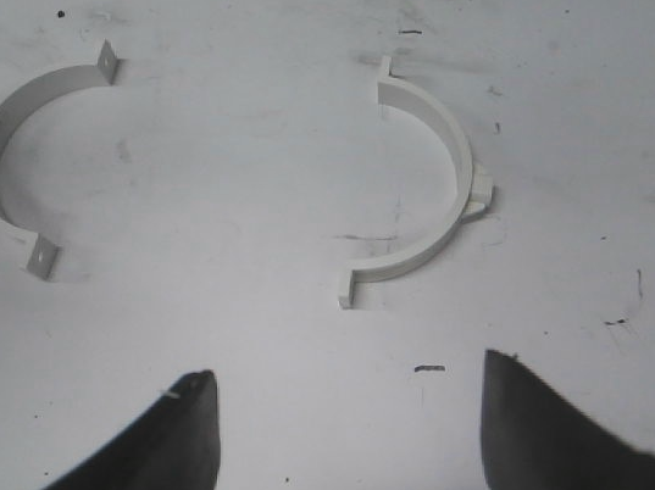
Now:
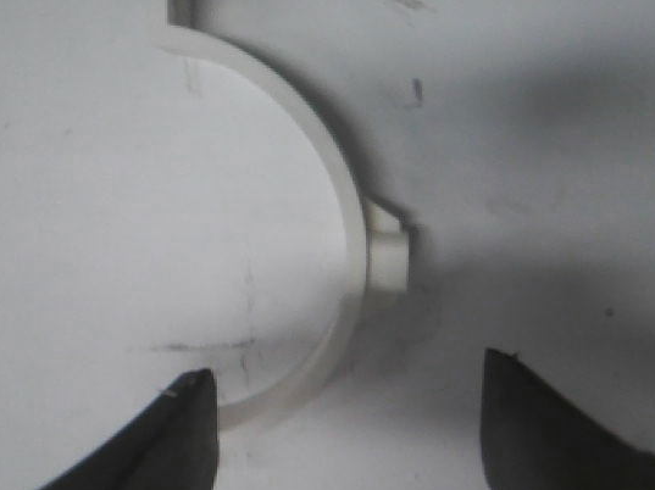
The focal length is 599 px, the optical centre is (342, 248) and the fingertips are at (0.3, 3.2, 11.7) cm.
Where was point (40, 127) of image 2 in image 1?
[301, 127]
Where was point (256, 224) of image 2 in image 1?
[406, 179]
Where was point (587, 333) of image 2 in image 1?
[591, 248]
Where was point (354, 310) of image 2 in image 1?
[459, 215]
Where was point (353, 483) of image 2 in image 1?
[449, 326]
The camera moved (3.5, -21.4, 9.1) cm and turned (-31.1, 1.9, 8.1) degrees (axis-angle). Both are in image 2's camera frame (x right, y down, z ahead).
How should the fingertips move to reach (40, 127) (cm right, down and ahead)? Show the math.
Same point in image 1: (301, 127)
Lens distortion: small
With the camera's turn undone = (301, 127) rotated by (31.1, -1.9, -8.1) degrees = (213, -289)
Disparity in y = -289 - 127 = -416 px
Pixels from centre = -289 - 248 = -537 px
Depth = (focal length * move down - pixels from centre * move ahead) / disparity = (599 * (-21.4) - (-537) * 9.1) / (-416) = (-12818.6 - (-4886.7)) / (-416) = -7931.9 / (-416) = 19.1 cm
Right of the camera = (x - centre x) * depth / focal length = (40 - 342) * 19.1 / 599 = -9.6 cm
Down from the camera = (y - centre y) * depth / focal length = (127 - 248) * 19.1 / 599 = -3.9 cm
From the fingertips = (right, down, depth) - fingertips = (-9.6, -3.9, 19.1) - (0.3, 3.2, 11.7) = (-9.9, -7.1, 7.4) cm
Between the fingers? no
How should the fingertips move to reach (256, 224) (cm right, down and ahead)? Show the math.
Same point in image 1: (406, 179)
Lens distortion: small
With the camera's turn undone = (406, 179) rotated by (31.1, -1.9, -8.1) degrees = (359, -223)
Disparity in y = -223 - 224 = -447 px
Pixels from centre = -223 - 248 = -471 px
Depth = (focal length * move down - pixels from centre * move ahead) / disparity = (599 * (-21.4) - (-471) * 9.1) / (-447) = (-12818.6 - (-4286.1)) / (-447) = -8532.5 / (-447) = 19.1 cm
Right of the camera = (x - centre x) * depth / focal length = (256 - 342) * 19.1 / 599 = -2.7 cm
Down from the camera = (y - centre y) * depth / focal length = (224 - 248) * 19.1 / 599 = -0.8 cm
From the fingertips = (right, down, depth) - fingertips = (-2.7, -0.8, 19.1) - (0.3, 3.2, 11.7) = (-3.0, -4.0, 7.4) cm
Between the fingers? no
